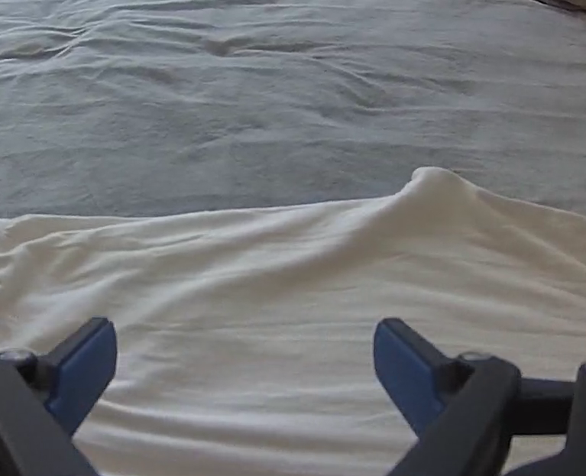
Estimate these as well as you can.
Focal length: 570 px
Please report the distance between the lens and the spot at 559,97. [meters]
Approximately 0.466 meters.
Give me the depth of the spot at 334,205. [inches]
About 11.4 inches.
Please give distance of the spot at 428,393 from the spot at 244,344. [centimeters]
My estimate is 11.8 centimeters.
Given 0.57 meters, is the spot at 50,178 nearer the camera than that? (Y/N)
Y.
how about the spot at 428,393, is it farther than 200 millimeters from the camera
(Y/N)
N.
